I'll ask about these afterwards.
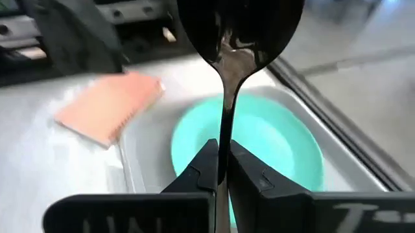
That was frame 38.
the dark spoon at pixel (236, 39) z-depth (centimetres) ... 8
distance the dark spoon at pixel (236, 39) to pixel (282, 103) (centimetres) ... 39
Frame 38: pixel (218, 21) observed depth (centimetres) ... 8
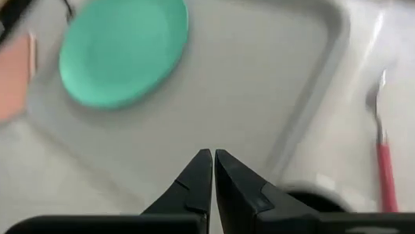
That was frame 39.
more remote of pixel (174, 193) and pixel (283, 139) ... pixel (283, 139)
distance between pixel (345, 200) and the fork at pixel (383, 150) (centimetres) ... 6
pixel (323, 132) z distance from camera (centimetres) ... 29
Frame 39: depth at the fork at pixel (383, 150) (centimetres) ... 26
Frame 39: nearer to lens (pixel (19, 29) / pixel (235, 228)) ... pixel (235, 228)
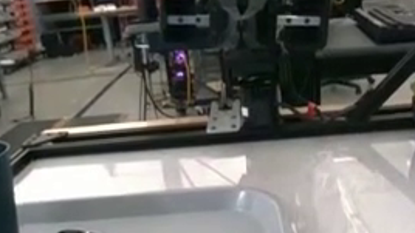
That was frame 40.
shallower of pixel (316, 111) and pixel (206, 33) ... pixel (206, 33)
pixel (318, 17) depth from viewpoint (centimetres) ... 57
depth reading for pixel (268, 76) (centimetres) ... 70
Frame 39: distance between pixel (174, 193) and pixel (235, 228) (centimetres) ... 2
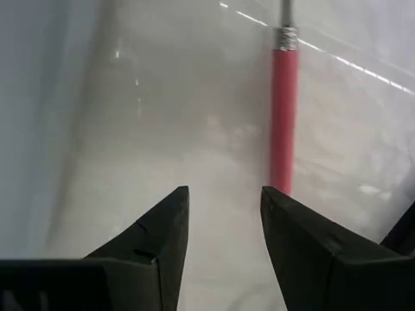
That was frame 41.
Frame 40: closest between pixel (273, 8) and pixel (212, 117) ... pixel (273, 8)
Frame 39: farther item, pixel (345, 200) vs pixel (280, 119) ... pixel (280, 119)
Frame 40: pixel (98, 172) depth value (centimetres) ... 65
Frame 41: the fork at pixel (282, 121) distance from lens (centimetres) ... 13
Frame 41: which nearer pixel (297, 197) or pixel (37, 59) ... pixel (37, 59)
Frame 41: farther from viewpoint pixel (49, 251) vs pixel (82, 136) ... pixel (49, 251)
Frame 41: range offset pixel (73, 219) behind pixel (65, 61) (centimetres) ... 3
